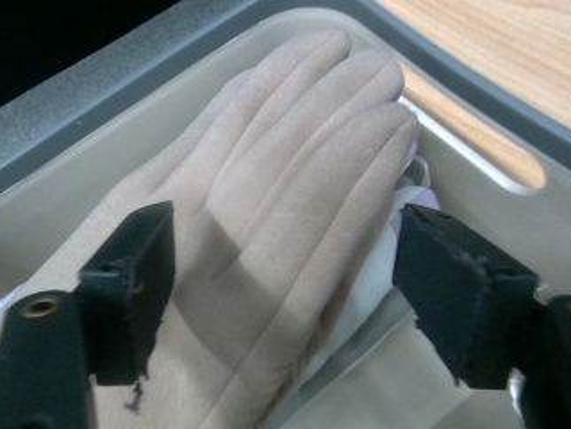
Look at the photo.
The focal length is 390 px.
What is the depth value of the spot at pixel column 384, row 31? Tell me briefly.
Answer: The spot at pixel column 384, row 31 sits about 16.8 centimeters away.
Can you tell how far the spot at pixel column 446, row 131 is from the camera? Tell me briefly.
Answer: 17.0 centimeters from the camera.
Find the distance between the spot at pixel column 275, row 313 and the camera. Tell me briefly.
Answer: 12.4 centimeters, roughly.
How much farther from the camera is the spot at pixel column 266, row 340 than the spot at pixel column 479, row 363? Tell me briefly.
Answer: About 4.6 centimeters.
